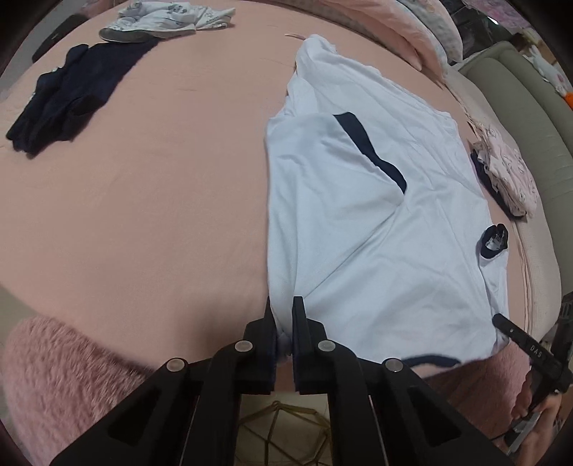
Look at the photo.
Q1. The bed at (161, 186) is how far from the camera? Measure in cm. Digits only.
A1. 13.9

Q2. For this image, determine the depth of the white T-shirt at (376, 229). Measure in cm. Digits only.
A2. 16.0

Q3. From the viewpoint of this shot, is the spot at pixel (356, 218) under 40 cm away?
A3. Yes.

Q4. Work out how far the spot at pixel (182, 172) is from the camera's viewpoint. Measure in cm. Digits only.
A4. 14.6

